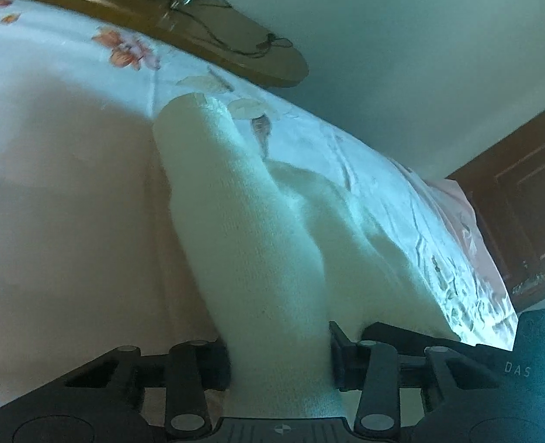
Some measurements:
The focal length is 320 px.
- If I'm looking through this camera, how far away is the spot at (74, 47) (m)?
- 0.191 m
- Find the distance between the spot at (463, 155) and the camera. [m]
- 1.589 m
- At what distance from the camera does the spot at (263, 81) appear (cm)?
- 70.9 cm
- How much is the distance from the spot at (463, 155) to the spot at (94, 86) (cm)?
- 187.1 cm
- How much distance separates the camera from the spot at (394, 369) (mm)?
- 78 mm
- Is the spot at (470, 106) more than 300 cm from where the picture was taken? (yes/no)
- No
